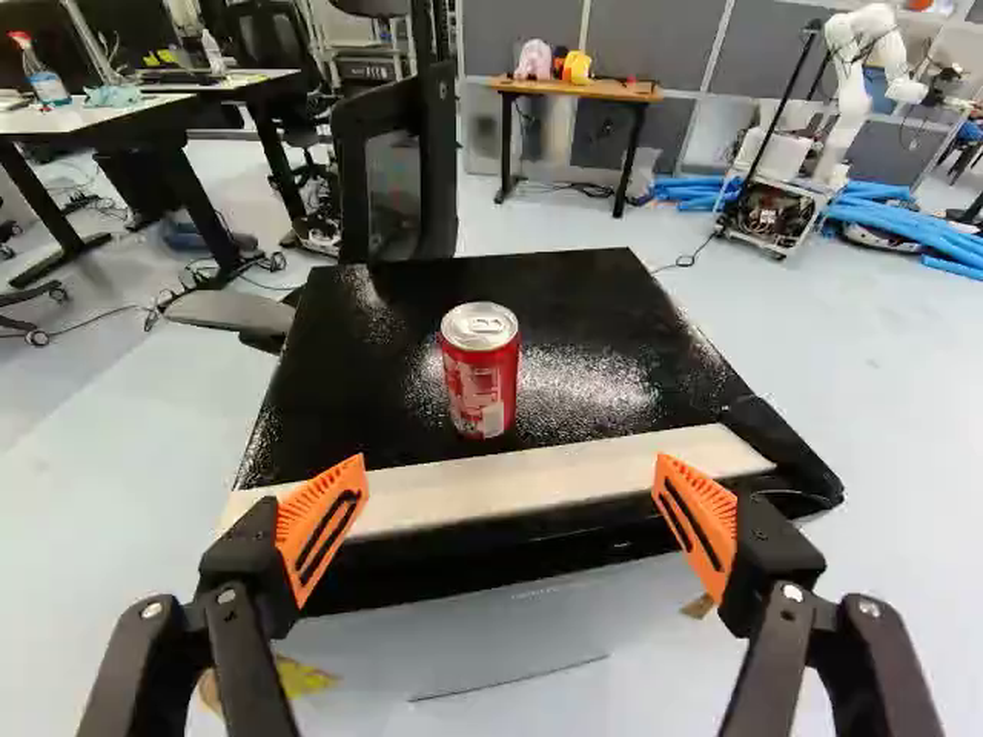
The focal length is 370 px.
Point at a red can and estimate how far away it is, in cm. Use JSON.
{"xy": [479, 330], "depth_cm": 26.4}
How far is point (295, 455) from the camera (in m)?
0.301
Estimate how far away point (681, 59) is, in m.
2.315
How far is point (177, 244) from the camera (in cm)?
215.8
